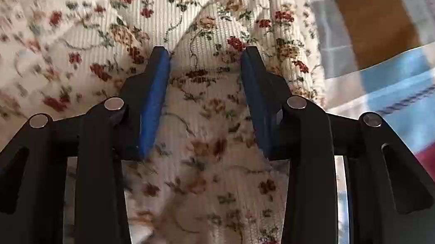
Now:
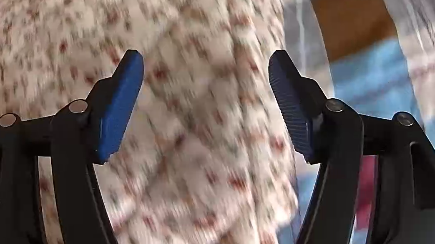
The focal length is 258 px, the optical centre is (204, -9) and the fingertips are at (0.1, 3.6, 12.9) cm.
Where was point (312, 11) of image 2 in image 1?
[336, 10]
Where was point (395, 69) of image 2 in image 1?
[421, 77]
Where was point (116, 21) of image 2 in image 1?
out of view
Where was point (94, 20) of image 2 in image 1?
out of view
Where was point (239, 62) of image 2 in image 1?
[281, 57]
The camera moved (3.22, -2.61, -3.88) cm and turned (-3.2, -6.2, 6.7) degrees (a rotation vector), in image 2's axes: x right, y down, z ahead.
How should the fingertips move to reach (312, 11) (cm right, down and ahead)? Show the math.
Match in image 1: (336, 10)
Lens distortion: too large to triangulate
Depth by eye ≈ 21.8 cm
Right of the camera ≈ 9.7 cm
Down from the camera ≈ 1.8 cm
From the fingertips = (right, down, depth) − fingertips = (9.7, 1.8, 21.8) − (0.1, 3.6, 12.9) = (9.6, -1.8, 8.9) cm
Between the fingers? no
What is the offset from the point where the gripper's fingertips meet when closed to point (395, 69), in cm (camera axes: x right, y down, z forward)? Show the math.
Match in image 1: (421, 77)
Lens distortion: too large to triangulate
Depth by eye ≈ 16.0 cm
Right of the camera ≈ 15.5 cm
Down from the camera ≈ 6.4 cm
From the fingertips = (right, down, depth) − fingertips = (15.5, 6.4, 16.0) − (0.1, 3.6, 12.9) = (15.4, 2.8, 3.1) cm
Between the fingers? no
